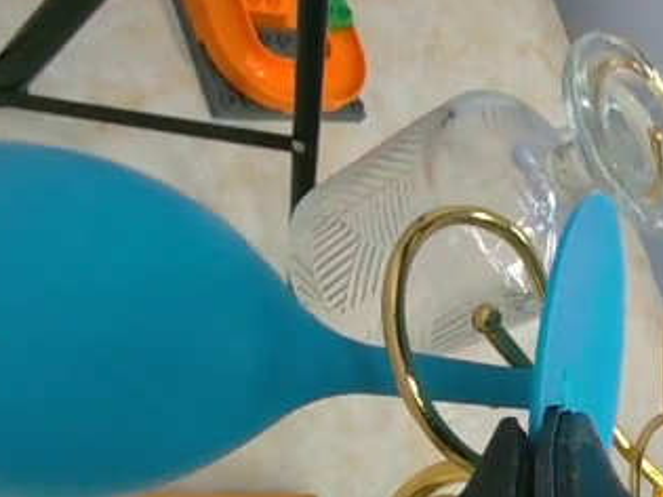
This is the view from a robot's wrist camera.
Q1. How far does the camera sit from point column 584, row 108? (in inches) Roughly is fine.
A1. 9 in.

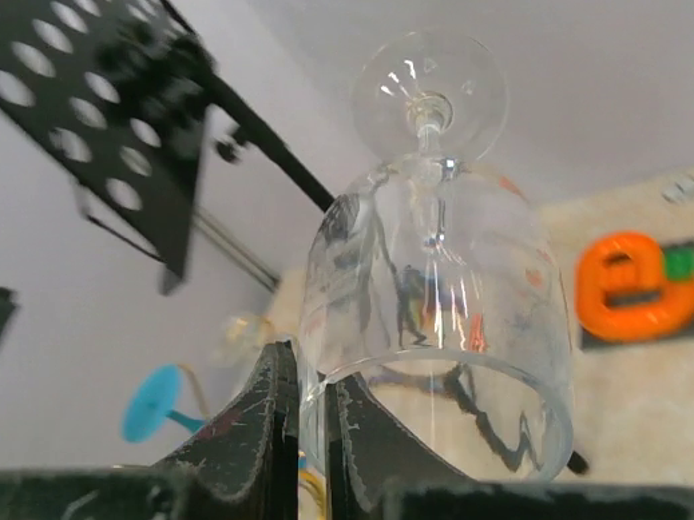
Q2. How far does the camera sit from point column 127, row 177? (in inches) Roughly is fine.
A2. 15 in.

